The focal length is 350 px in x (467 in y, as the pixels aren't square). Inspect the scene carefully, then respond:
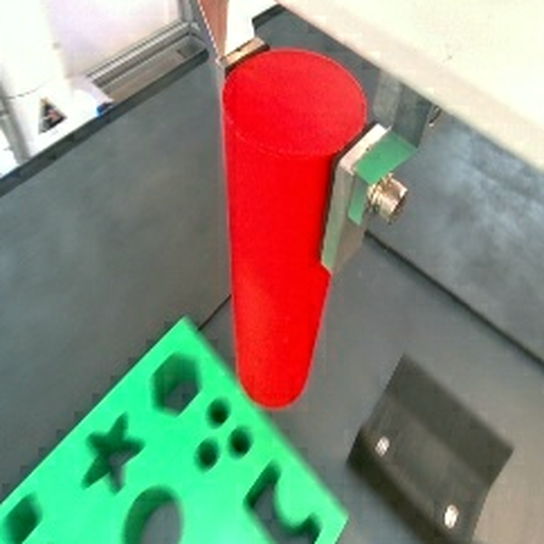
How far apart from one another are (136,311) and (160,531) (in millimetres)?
174

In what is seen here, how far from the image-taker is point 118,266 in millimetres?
389

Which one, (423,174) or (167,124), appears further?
(423,174)

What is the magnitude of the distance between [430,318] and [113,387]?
0.391m

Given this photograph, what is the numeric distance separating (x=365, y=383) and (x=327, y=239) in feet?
1.023

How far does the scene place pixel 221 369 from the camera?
1.210 ft

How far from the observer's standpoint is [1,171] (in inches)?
18.81

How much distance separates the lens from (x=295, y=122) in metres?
0.122

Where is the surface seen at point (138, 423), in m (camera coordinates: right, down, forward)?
(-0.131, 0.111, 0.341)

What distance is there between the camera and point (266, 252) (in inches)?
5.66

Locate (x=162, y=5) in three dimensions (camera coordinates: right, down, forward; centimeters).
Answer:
(-27.8, -51.0, 88.3)

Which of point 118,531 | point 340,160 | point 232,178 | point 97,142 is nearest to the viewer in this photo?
point 340,160

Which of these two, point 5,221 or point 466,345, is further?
point 466,345

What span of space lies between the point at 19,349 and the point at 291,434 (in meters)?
0.284

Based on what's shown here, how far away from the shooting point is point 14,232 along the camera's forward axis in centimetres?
33.6

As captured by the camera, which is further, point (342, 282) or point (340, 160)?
point (342, 282)

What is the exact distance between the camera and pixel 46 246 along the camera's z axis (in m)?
0.351

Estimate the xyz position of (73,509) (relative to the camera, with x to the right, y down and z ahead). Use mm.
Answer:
(-175, 157, 304)

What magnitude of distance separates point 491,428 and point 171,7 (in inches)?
38.10

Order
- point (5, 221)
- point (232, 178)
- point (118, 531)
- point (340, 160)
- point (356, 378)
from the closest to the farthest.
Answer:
point (340, 160)
point (232, 178)
point (118, 531)
point (5, 221)
point (356, 378)

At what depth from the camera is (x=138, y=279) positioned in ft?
1.314

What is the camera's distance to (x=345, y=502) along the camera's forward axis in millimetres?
354

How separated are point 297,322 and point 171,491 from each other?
217 millimetres
